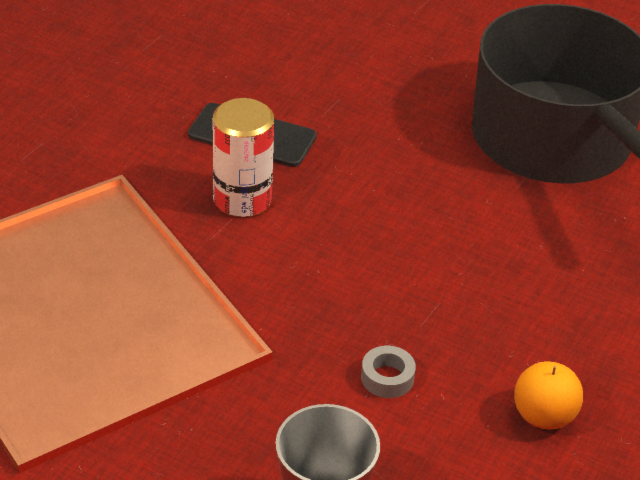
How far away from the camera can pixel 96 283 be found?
161.0 cm

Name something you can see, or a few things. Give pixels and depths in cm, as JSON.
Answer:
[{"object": "can", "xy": [243, 157], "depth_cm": 163.8}]

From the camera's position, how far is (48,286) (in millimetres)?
1604

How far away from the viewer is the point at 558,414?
145.6 cm

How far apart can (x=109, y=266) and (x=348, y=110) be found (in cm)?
38.8

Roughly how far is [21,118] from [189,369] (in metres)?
0.455

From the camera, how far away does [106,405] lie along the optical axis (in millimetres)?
1487

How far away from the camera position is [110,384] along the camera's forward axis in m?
1.507

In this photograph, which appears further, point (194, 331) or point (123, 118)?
point (123, 118)

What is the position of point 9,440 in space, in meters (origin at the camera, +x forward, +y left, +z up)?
(1.450, 0.295, -0.190)

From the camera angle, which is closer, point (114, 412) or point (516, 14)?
point (114, 412)

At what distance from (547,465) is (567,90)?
0.597 metres

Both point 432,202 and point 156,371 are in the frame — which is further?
point 432,202

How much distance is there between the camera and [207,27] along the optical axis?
196.6 cm

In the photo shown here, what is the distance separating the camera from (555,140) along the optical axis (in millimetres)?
1724

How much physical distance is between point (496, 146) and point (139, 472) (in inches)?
23.76

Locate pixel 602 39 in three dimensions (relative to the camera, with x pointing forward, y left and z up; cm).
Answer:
(184.1, -34.0, 24.2)

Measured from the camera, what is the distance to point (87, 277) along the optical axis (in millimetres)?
1616
